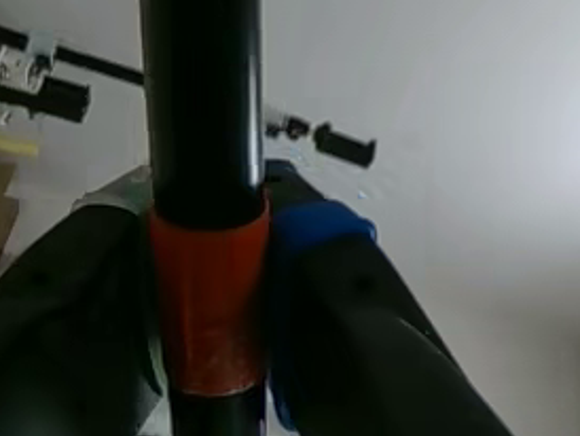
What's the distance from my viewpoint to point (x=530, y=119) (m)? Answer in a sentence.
Point (x=530, y=119) appears at a camera distance of 1.77m.
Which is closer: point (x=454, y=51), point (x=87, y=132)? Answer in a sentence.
Weighing point (x=454, y=51) against point (x=87, y=132) for camera distance, the nearer is point (x=454, y=51).
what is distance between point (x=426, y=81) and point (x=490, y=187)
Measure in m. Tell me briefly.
Straight-line distance, point (x=426, y=81) to point (x=490, y=187): 0.44m.
